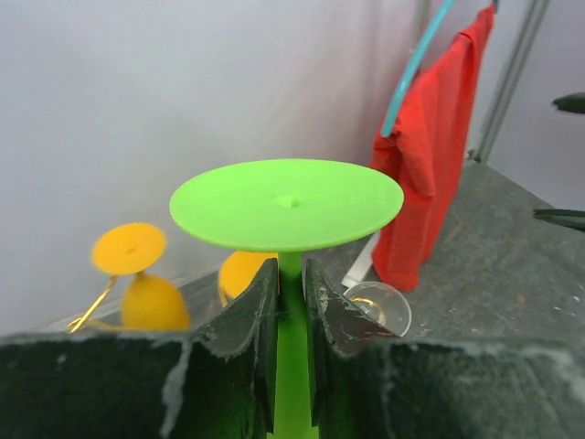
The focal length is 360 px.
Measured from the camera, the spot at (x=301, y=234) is 94 mm away.
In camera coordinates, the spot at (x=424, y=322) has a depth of 612 mm.
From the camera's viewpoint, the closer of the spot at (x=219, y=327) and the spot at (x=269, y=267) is the spot at (x=219, y=327).
